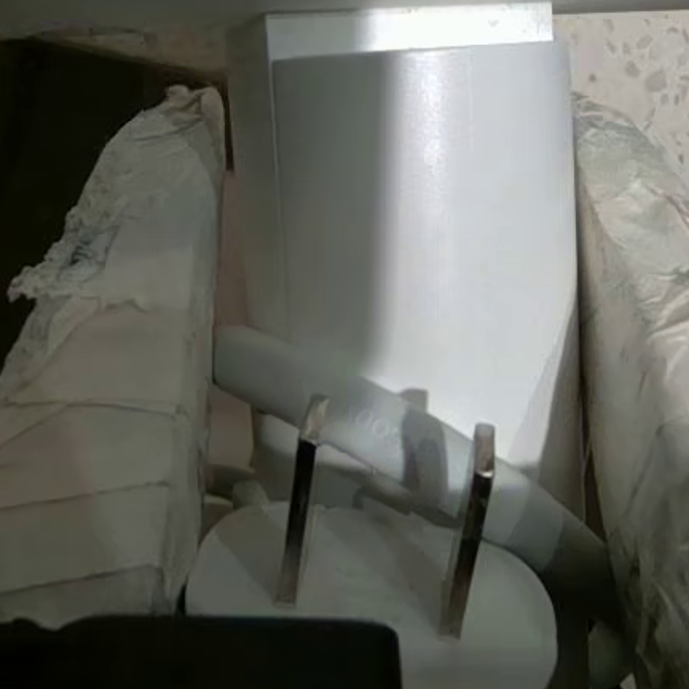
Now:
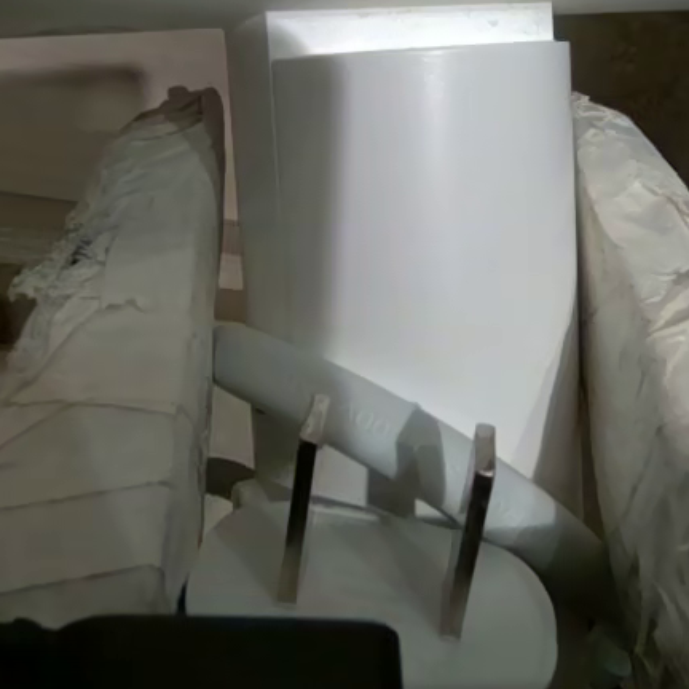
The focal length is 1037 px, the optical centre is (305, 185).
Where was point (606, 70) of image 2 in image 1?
hidden
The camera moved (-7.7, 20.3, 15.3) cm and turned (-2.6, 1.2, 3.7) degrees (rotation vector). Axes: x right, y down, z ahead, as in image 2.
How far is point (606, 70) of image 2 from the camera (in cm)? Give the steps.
In image 1: hidden, so can't triangulate
Estimated depth ~ 63.7 cm
